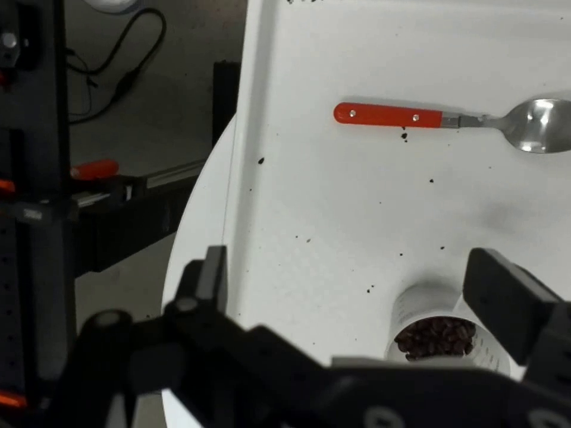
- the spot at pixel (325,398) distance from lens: 8.0 cm
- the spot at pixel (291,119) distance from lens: 39.5 cm
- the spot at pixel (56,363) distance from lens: 40.9 cm
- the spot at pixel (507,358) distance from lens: 35.0 cm
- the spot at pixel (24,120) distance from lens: 36.3 cm
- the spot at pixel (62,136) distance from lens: 36.6 cm
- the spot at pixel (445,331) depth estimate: 38.9 cm
